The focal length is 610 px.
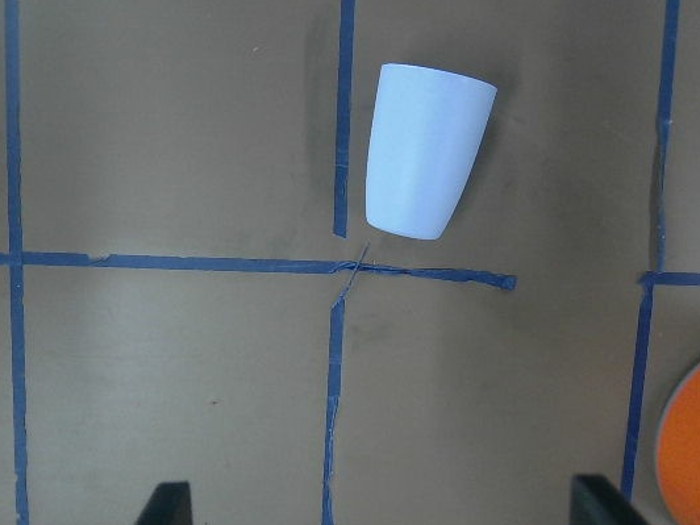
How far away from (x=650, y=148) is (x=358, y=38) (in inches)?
9.17

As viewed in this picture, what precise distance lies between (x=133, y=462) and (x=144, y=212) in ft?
0.64

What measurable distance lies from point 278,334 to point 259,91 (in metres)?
0.18

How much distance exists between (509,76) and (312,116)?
14.9 centimetres

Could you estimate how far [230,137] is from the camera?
453 millimetres

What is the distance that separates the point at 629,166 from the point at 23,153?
45.4 centimetres

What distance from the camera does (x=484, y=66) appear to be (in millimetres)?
457

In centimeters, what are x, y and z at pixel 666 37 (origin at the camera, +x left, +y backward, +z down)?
(-23.3, -45.8, -16.6)

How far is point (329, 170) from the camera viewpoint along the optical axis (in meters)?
0.46

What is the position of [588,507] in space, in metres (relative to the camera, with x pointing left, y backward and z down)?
(-0.052, -0.135, 0.054)

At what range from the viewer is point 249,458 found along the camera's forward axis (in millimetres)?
475

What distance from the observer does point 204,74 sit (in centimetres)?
44.8

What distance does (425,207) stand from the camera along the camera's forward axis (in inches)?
15.94

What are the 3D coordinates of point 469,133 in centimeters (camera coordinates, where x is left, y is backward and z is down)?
(-7.7, -39.8, -8.3)

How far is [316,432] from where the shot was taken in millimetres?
475

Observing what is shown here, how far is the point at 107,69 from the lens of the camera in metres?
0.45

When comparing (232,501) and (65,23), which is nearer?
(65,23)

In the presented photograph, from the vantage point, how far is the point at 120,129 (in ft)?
1.48

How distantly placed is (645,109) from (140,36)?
1.237ft
